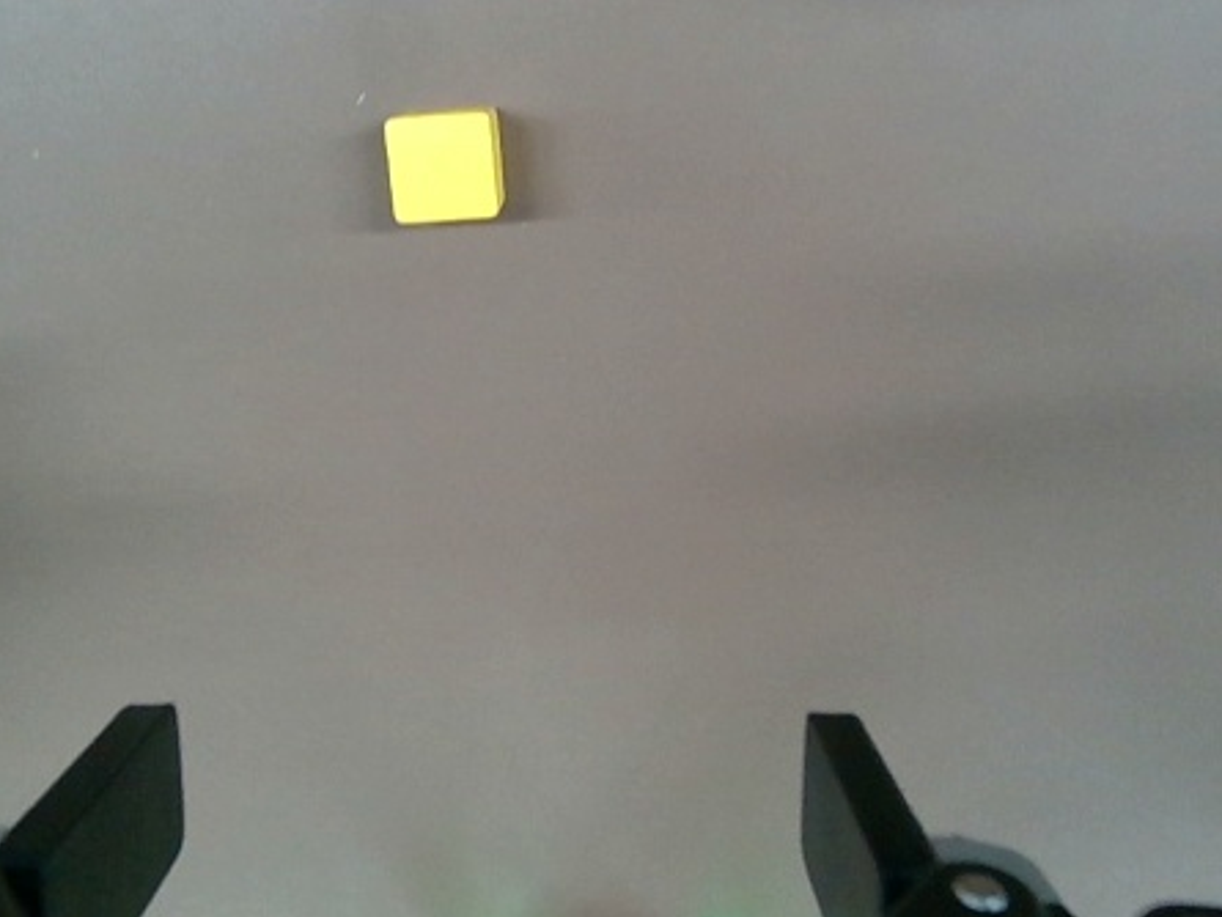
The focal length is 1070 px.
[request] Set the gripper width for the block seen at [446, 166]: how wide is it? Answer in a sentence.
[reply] The span of the block seen at [446, 166] from edge to edge is 0.054 meters.
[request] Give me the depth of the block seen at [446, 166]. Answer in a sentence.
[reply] Relative to the camera, the block seen at [446, 166] sits at a depth of 0.500 meters.
